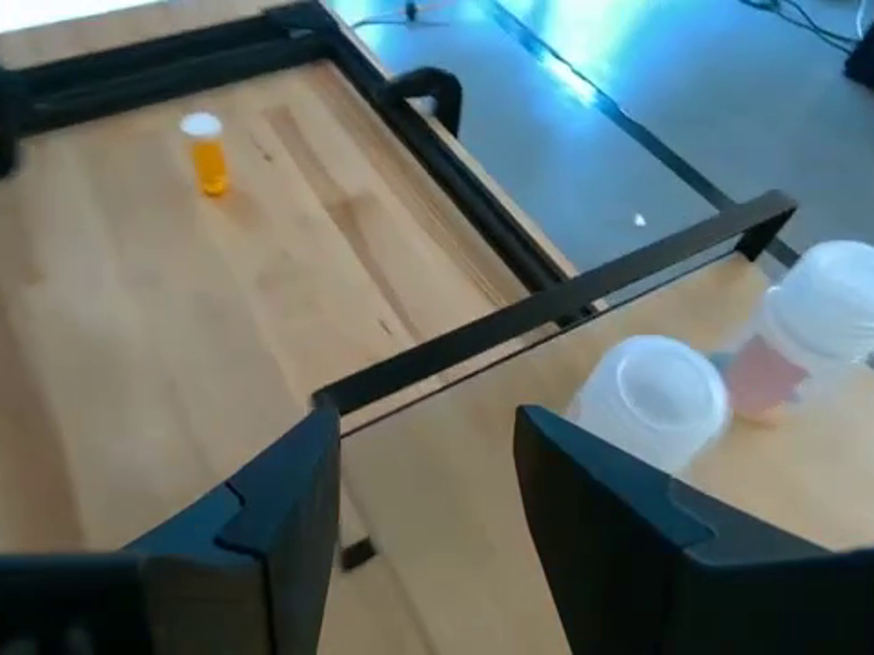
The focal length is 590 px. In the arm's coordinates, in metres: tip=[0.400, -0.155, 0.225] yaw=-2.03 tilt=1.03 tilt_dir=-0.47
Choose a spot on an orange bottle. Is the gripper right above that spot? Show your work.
Orange bottle: at (201, 128)
Where the gripper would land: (410, 563)
Offset right in the image ≈ -0.138 m
Offset up in the image ≈ 0.321 m
Image right, in the arm's axes = (cos(yaw), sin(yaw)) = (cos(-2.03), sin(-2.03)) = (-0.443, -0.896)
Image up, in the arm's axes = (-sin(yaw), cos(yaw)) = (0.896, -0.443)
Move = offset right × image right + offset up × image up = -0.138 × (-0.443, -0.896) + 0.321 × (0.896, -0.443) = (0.349, -0.019) m
New position = tip + move = (0.400, -0.155) + (0.349, -0.019) = (0.749, -0.174) m
Distance to move = √(0.349² + (-0.019)²) = 0.350 m
Lined up (within 0.02 m)? 0.350 ≥ 0.02, so no
